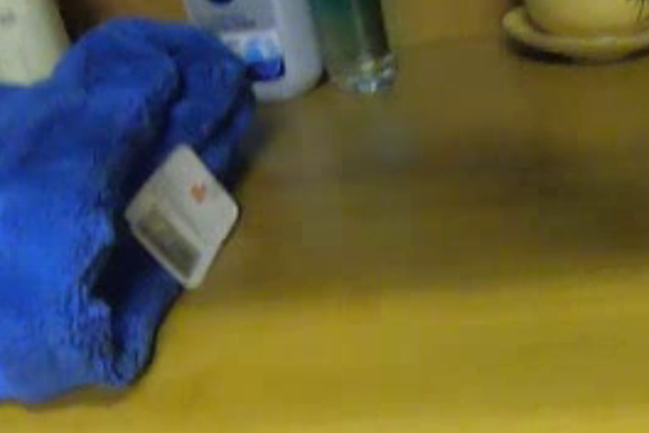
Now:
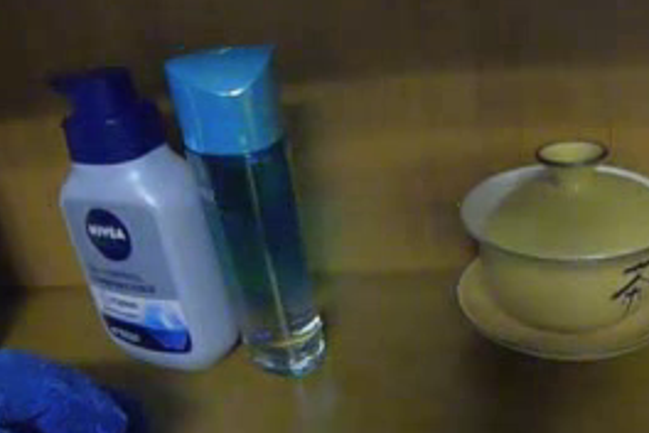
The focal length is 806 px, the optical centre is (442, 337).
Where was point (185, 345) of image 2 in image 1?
[280, 73]
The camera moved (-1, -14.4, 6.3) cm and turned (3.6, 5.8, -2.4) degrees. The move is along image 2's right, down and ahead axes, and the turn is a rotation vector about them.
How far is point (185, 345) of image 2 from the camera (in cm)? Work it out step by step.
Match in image 1: (280, 73)
Lens distortion: too large to triangulate
Depth ≈ 35.1 cm
